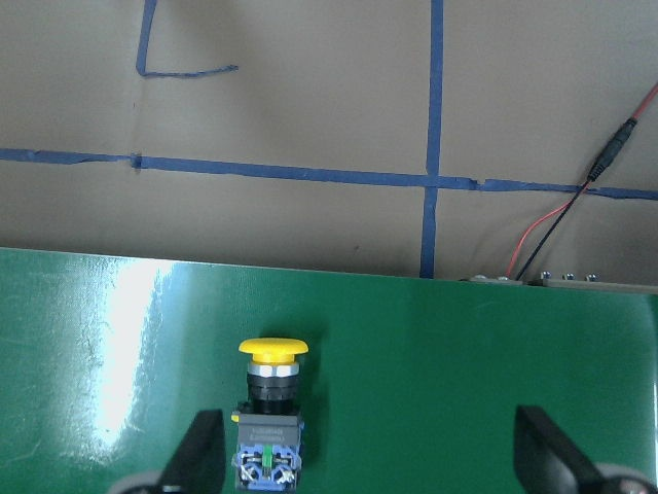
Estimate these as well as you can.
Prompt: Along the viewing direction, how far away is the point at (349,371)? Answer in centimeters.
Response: 28.6 cm.

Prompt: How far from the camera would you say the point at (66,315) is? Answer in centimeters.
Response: 29.4 cm or so.

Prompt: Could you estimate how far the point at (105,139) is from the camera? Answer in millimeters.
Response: 384 mm or so.

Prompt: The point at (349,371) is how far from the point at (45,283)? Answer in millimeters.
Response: Around 197 mm, point to point.

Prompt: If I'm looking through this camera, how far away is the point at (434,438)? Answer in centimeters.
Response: About 28.0 cm from the camera.

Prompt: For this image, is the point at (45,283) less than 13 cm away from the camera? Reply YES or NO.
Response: NO

